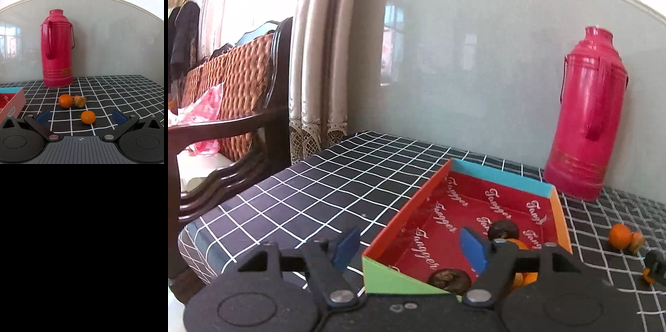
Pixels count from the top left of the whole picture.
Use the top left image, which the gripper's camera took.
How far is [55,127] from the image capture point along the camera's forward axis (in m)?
0.189

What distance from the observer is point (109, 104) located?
0.277 m

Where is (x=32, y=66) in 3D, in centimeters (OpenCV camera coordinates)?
(-28.6, -9.2, 48.7)

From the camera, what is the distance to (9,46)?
0.420 metres

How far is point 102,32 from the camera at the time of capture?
1.602 feet

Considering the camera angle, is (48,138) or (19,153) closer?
(19,153)

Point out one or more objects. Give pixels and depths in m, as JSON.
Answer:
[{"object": "tall red flask", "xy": [57, 50], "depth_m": 0.351}, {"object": "small orange", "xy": [88, 117], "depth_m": 0.195}]

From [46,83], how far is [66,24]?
270 mm

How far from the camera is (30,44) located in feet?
1.463

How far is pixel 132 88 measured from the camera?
0.384 m

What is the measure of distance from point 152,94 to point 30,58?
2.119 feet

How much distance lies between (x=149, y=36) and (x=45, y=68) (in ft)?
2.502

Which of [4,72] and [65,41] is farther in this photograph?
[4,72]

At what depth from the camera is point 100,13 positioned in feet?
1.471

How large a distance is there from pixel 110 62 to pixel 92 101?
1.133ft

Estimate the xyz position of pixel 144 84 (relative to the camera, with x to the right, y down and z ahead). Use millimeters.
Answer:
(336, 9, 427)

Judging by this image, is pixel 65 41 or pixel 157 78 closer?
pixel 65 41

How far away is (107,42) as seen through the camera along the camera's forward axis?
0.512 m
